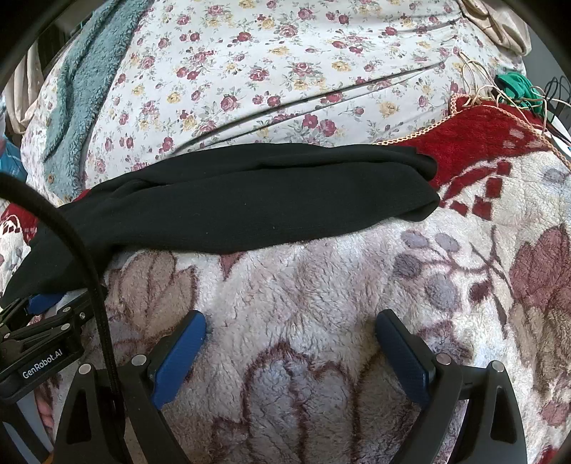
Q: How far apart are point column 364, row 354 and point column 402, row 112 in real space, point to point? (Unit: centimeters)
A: Approximately 32.3 cm.
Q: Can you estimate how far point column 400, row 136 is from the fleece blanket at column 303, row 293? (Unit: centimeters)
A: Approximately 28.8 cm.
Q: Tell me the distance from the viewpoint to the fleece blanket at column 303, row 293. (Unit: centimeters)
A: Approximately 12.2 cm.
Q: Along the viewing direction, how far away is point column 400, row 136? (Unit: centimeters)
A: Approximately 26.1 cm.
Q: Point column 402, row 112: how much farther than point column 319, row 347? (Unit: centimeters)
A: Approximately 14.2 cm.
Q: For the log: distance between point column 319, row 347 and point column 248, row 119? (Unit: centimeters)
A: Approximately 29.5 cm.
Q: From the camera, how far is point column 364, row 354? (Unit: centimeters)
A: Approximately 9.6 cm.
